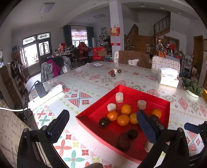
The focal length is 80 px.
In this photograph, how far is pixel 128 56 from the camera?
0.92 m

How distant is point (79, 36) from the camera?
16.442ft

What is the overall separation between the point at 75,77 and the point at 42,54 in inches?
194.55

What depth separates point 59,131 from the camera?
0.225ft

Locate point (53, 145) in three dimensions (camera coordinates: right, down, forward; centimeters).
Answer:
(-13.7, 16.2, 14.5)

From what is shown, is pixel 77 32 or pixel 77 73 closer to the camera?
pixel 77 73

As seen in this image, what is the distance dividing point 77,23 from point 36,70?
4400 millimetres

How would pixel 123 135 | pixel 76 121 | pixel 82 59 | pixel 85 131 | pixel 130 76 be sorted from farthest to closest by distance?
1. pixel 82 59
2. pixel 130 76
3. pixel 76 121
4. pixel 85 131
5. pixel 123 135

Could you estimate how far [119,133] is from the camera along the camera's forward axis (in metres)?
0.18

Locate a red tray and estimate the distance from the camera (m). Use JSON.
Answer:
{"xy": [167, 103], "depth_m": 0.224}

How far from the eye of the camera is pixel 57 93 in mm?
366

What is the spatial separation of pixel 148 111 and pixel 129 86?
18.7 centimetres

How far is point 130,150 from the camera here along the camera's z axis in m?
0.14

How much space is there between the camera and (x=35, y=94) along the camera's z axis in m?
0.37

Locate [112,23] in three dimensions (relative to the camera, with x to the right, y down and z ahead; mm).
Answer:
(302, -2175, 2072)

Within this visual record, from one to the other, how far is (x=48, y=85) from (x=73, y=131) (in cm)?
42.3

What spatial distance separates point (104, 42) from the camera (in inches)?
107.78

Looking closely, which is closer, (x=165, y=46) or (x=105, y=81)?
(x=105, y=81)

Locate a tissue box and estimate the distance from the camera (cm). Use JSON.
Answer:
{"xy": [168, 78], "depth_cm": 35.7}
